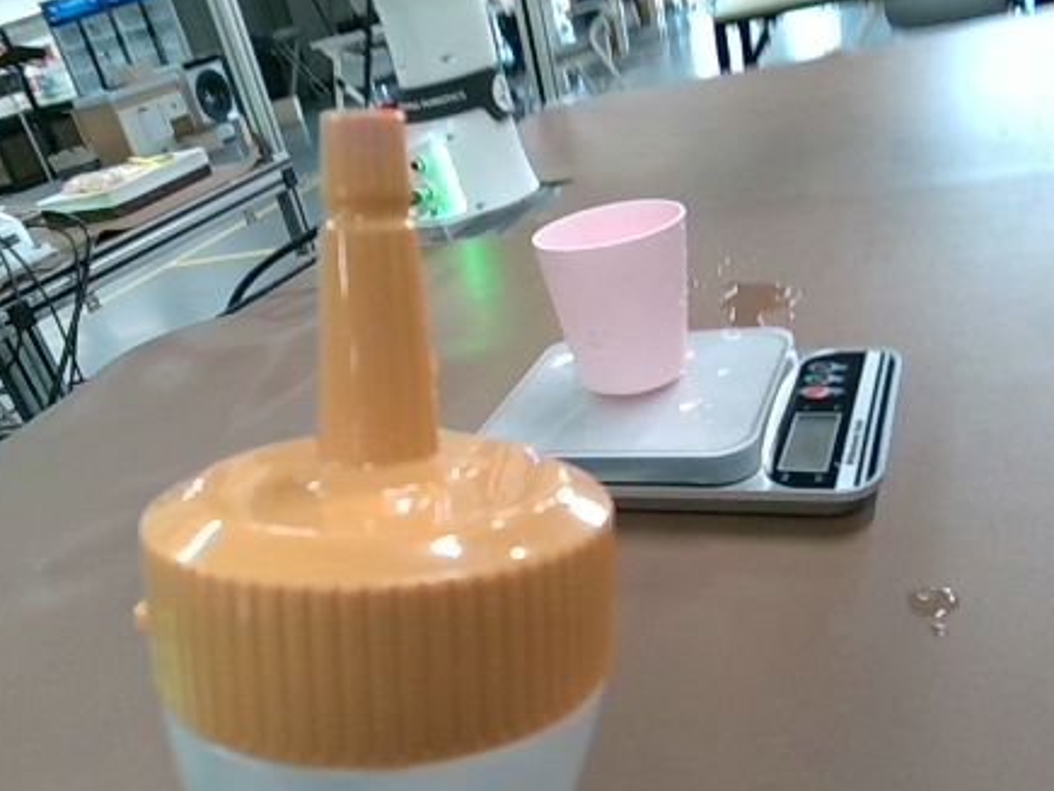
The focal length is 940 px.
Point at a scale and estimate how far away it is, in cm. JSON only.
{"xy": [767, 426], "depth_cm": 45.1}
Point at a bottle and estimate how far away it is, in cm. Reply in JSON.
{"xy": [375, 615], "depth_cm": 7.7}
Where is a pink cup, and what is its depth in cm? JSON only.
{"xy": [612, 262], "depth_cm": 43.5}
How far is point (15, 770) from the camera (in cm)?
39.9
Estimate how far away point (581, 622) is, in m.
0.087
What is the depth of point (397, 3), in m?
0.950
